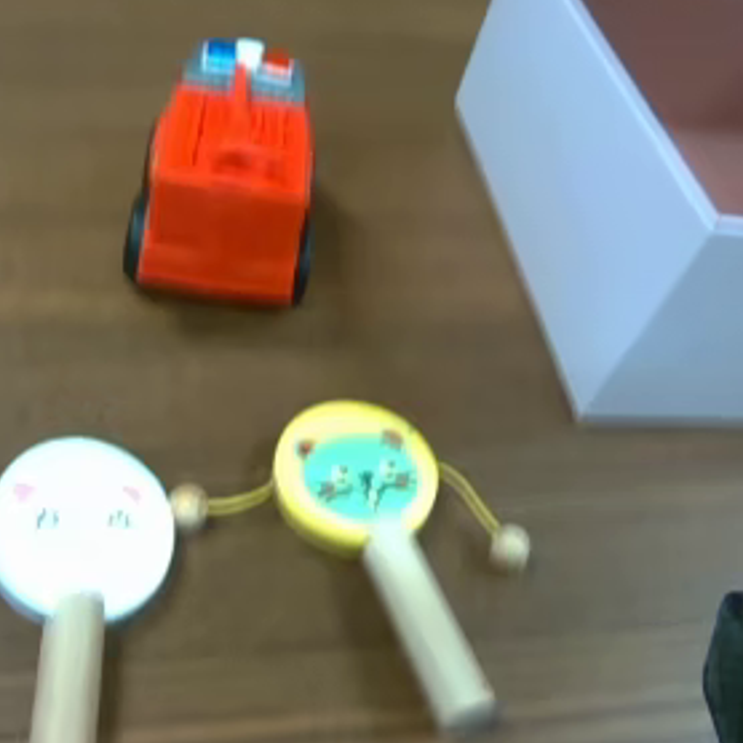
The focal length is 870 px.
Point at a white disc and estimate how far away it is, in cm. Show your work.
Location: (76, 511)
Endpoints: (80, 439), (80, 591)
Apparent size = 591 - 439 = 152 px
Physical size ≈ 4.2 cm
Depth = focal length * physical size / apparent size = 870 * 4.2 / 152 = 24.0 cm
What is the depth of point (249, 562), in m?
0.245
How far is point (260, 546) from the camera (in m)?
0.249
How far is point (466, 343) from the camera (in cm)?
31.8
